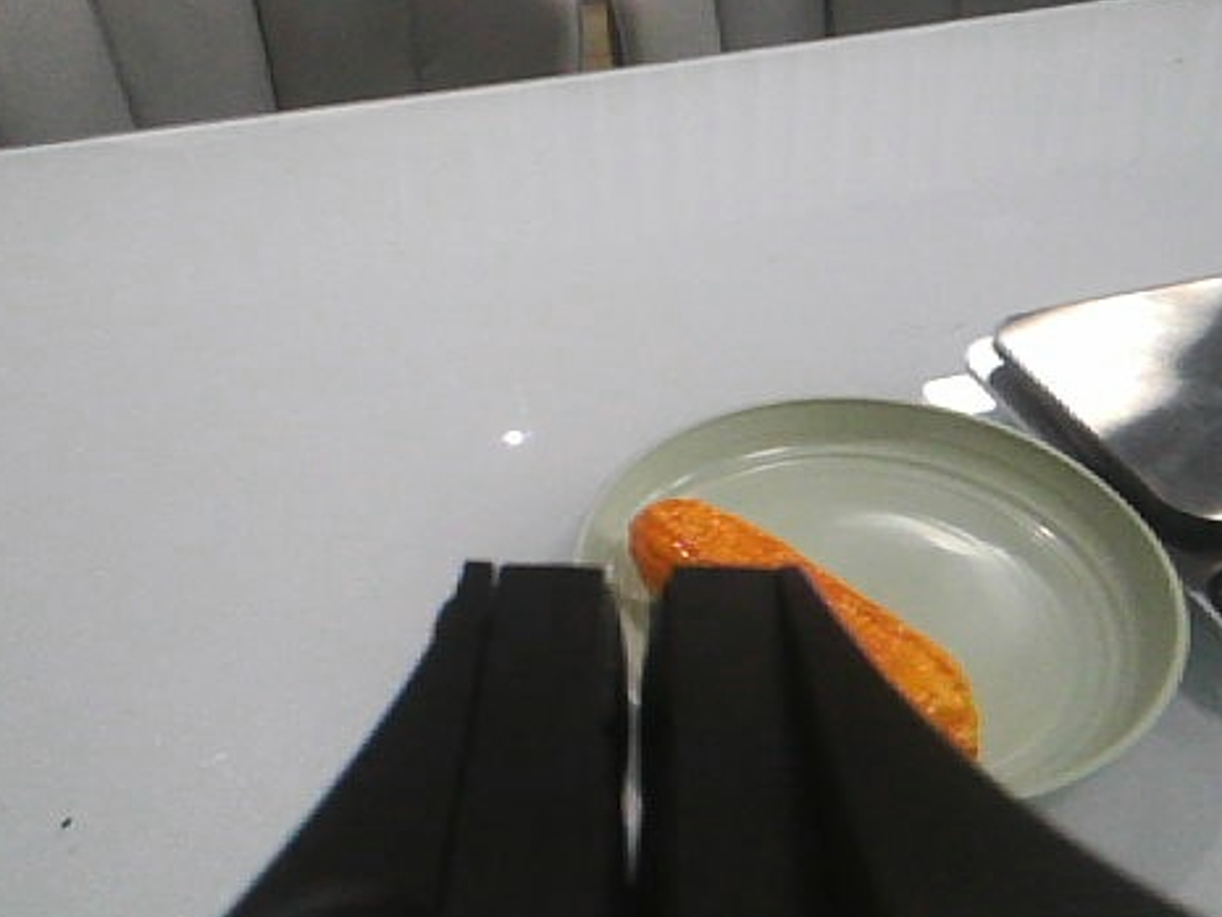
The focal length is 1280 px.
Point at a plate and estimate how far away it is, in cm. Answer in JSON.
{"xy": [960, 521], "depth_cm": 48.1}
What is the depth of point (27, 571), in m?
0.488
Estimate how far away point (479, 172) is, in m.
0.792
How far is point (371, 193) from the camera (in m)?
0.771
